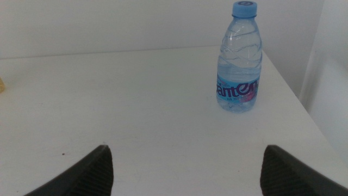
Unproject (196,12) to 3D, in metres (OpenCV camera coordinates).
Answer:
(0.063, -0.207, 0.590)

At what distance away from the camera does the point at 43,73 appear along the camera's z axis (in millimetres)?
560

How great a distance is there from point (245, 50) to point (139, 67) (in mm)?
271

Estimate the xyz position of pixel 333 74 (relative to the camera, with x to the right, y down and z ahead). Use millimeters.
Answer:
(374, -56, 566)

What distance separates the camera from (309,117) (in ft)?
1.275

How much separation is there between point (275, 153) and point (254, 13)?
0.276m

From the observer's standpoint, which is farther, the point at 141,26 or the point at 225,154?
the point at 141,26

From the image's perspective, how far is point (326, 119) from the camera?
0.603 metres

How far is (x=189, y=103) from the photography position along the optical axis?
17.09 inches

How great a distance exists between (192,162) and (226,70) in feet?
0.483

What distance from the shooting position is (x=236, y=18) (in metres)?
0.343

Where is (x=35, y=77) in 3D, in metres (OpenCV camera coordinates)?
(-0.300, -0.049, 0.547)

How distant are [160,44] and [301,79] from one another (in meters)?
0.413

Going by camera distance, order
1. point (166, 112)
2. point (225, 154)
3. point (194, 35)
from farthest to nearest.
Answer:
point (194, 35)
point (166, 112)
point (225, 154)

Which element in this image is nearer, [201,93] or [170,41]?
[201,93]

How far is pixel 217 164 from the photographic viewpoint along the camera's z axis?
0.320 metres

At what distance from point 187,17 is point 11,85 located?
42.0 cm

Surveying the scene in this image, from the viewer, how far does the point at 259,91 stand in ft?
1.499

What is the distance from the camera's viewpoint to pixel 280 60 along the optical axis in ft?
2.190

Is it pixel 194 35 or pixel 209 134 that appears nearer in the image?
pixel 209 134

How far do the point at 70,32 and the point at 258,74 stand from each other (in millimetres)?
465

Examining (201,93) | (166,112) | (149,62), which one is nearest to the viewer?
(166,112)

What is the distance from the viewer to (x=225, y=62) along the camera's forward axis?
37.0cm
